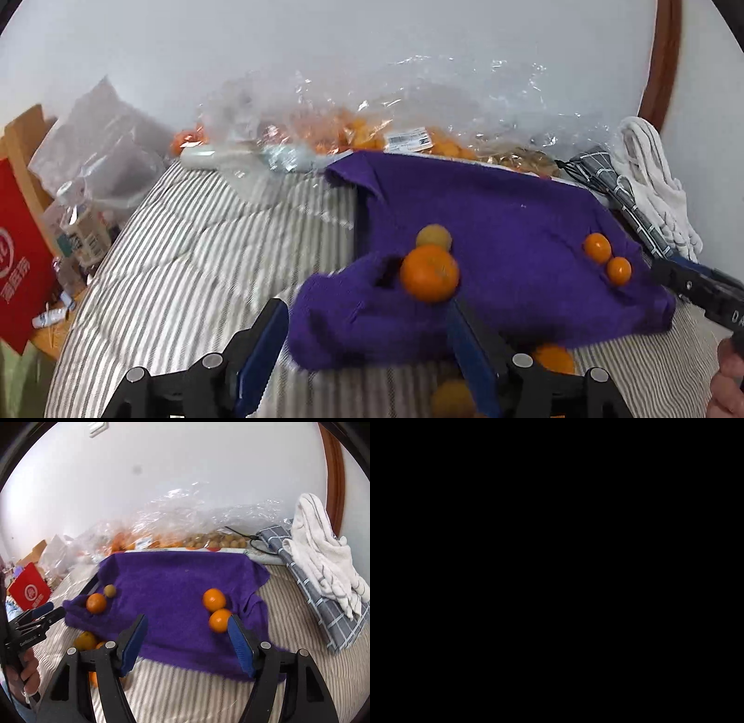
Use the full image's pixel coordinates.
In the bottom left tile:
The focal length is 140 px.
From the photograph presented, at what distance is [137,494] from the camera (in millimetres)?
380

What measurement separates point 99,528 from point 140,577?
10.69 inches

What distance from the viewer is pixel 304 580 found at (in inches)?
7.11

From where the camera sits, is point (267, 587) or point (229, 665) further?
point (267, 587)

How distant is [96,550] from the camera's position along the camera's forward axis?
0.374 m

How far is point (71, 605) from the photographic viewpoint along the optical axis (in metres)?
0.209

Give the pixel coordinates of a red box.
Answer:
(30, 592)

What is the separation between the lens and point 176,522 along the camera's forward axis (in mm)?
359

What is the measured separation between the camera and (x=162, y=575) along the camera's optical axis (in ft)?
0.965

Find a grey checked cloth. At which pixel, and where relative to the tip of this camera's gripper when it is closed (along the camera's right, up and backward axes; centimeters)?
[309, 588], offset (19.8, 2.2, -4.0)

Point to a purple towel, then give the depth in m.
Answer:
[180,588], 0.259 m

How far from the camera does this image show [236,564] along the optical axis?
10.24 inches

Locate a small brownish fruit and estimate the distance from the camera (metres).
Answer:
(109, 591), 0.252 metres

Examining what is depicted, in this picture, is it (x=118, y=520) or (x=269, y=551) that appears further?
(x=118, y=520)

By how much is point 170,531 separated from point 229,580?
0.692 feet

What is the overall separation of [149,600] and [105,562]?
0.558ft

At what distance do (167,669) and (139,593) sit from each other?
0.153 meters

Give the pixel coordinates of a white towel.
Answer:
(324, 553)

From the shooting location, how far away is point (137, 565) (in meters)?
0.322

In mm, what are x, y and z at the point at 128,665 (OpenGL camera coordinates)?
(-34, -49, -66)

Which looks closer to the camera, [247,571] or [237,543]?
[247,571]

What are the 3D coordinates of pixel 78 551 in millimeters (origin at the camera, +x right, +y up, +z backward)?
(-383, 100, -383)
